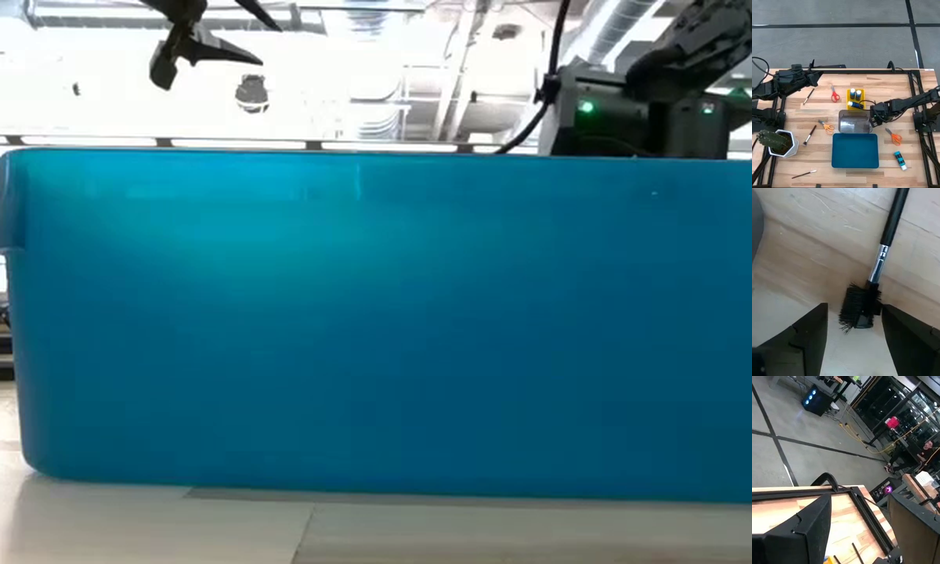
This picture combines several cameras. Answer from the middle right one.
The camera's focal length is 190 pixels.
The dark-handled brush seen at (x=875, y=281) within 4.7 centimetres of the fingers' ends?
Yes
